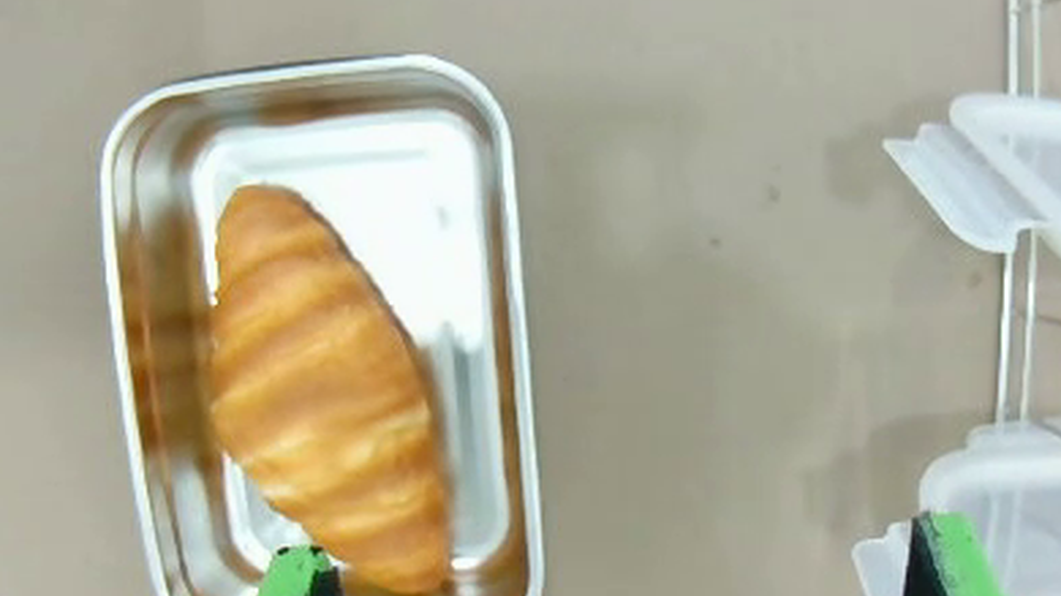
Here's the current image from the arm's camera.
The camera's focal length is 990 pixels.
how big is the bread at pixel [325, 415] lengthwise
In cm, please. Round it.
The real-world length of the bread at pixel [325, 415] comes to approximately 14 centimetres.

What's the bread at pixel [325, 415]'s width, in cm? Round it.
Width-wise, the bread at pixel [325, 415] comes in at 7 centimetres.

